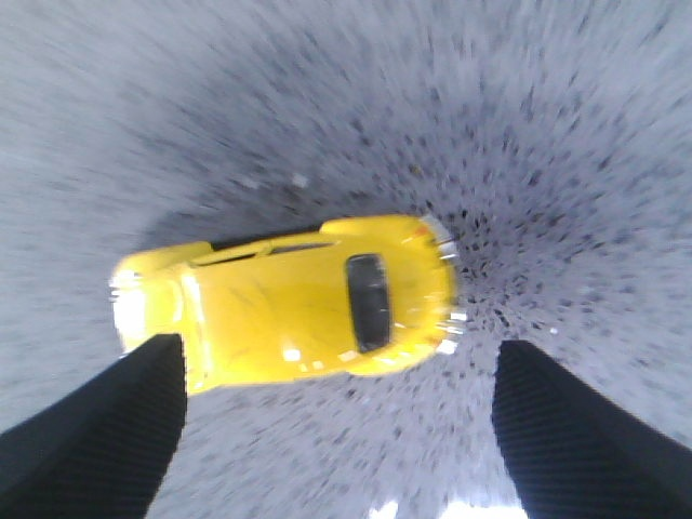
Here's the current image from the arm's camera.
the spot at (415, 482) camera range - 0.177 metres
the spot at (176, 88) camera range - 0.182 metres
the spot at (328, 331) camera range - 0.135 metres
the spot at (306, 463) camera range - 0.184 metres
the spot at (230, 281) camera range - 0.138 metres
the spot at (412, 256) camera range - 0.142 metres
